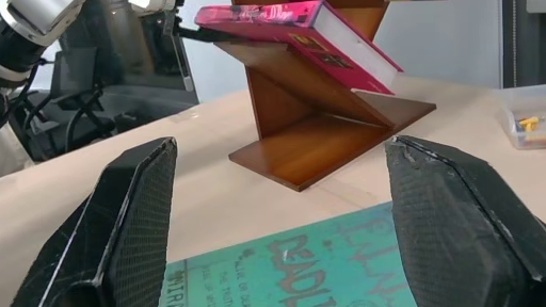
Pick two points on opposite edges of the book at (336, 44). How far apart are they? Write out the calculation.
Physical size ~ 18.5 cm
Endpoints: (242, 5), (400, 71)
Size in pixels = sqrt((400 - 242)**2 + (71 - 5)**2) = 171 px
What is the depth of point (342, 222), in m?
0.387
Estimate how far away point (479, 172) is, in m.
0.073
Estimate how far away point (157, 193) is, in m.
0.085
